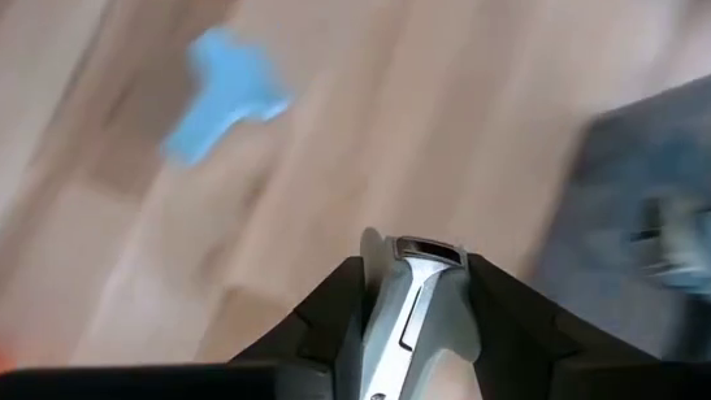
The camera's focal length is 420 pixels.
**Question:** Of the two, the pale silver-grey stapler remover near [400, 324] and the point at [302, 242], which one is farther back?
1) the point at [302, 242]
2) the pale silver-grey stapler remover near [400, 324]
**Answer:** 1) the point at [302, 242]

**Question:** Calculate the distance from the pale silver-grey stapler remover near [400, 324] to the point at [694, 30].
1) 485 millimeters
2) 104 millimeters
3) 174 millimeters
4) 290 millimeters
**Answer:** 4) 290 millimeters

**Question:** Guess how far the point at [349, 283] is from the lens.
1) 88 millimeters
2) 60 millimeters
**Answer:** 1) 88 millimeters

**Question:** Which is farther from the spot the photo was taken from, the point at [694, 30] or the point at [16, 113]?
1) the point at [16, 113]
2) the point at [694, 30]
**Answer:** 2) the point at [694, 30]

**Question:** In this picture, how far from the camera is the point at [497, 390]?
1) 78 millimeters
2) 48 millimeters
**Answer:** 1) 78 millimeters

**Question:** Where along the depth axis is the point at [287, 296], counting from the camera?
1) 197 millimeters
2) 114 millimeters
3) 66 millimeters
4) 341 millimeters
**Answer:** 1) 197 millimeters

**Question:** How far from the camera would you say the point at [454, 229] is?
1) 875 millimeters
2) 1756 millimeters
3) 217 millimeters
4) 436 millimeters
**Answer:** 3) 217 millimeters

